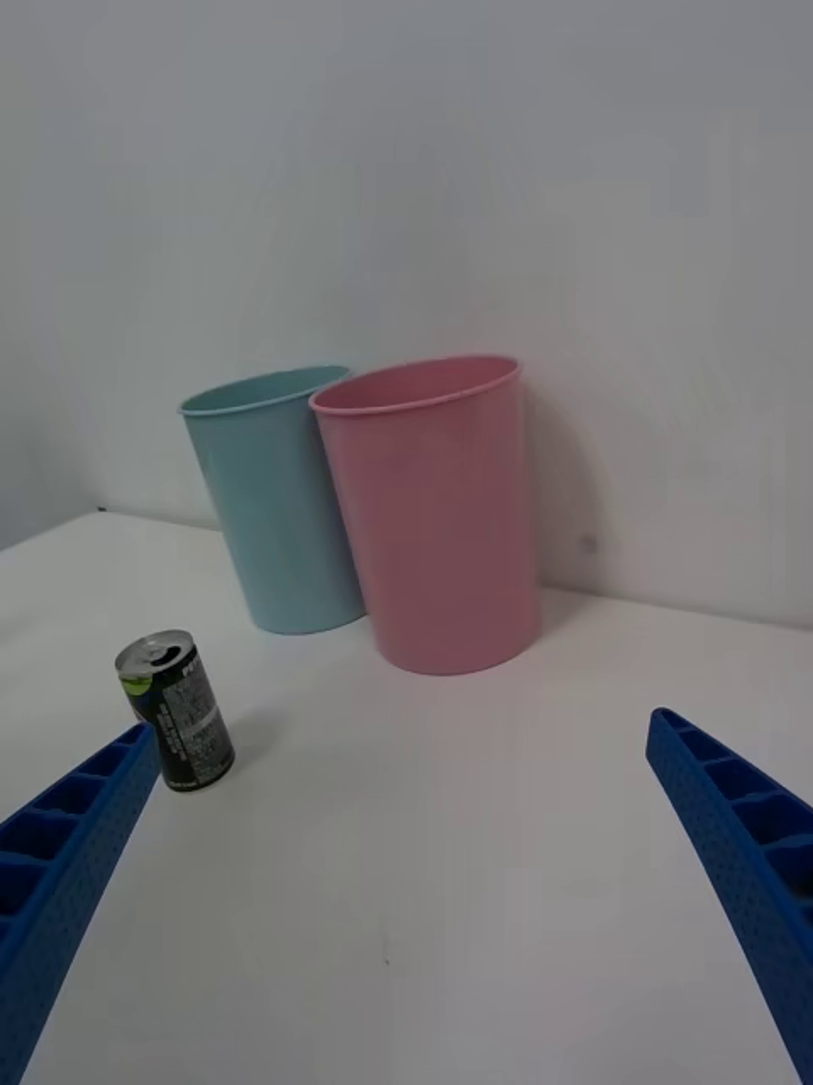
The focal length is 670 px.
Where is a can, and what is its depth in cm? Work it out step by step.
Pixel: (168, 680)
Endpoints: (146, 636), (209, 784)
Span in the image = √((209 - 146)² + (784 - 636)²) = 161 px
Actual span ≈ 11.2 cm
Depth = focal length · actual span / span in the image = 670 · 11.2 / 161 = 46.6 cm
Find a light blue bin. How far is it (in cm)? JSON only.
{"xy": [263, 461], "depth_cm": 55.6}
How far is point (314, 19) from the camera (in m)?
0.53
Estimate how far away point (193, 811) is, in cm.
44.6
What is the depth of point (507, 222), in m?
0.51
